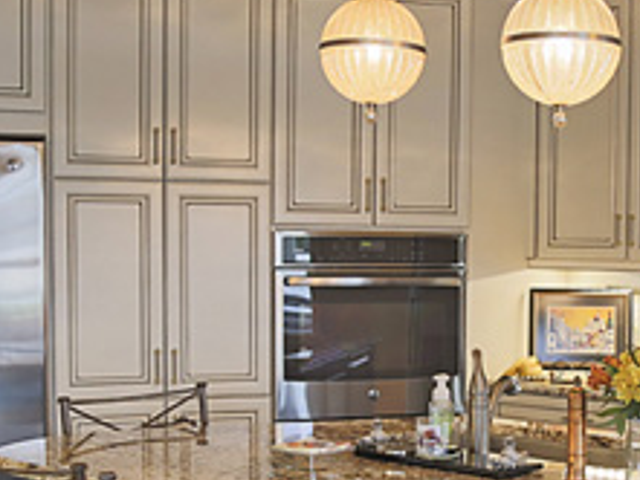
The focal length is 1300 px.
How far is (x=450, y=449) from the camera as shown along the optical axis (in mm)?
3236

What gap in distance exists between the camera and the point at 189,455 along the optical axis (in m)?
3.35

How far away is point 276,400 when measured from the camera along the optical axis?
5.06 m

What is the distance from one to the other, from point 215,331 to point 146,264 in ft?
1.18

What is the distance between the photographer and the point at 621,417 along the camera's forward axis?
2690mm

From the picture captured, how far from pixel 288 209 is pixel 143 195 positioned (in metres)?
0.55

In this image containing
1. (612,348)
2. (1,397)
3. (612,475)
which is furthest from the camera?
(612,348)

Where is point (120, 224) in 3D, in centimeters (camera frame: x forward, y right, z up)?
(489, -72, 5)

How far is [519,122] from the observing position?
217 inches

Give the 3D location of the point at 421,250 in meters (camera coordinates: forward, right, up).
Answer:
(5.24, 0.41, -0.04)

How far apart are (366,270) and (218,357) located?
0.67 metres

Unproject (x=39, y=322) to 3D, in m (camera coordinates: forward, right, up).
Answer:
(4.73, -0.98, -0.30)

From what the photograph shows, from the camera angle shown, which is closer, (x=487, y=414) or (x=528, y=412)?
(x=487, y=414)

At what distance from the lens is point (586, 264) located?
5.33 metres

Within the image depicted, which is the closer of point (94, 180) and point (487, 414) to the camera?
point (487, 414)

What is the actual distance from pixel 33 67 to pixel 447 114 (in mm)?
1584

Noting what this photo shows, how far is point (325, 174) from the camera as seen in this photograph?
5.13 metres

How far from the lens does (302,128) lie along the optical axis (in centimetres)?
512

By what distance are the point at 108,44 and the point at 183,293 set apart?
0.94 m

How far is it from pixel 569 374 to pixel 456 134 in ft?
3.73

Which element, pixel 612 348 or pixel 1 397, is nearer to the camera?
pixel 1 397

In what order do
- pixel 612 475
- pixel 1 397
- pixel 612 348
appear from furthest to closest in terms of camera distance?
pixel 612 348
pixel 1 397
pixel 612 475

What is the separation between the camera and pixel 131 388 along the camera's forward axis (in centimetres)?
492
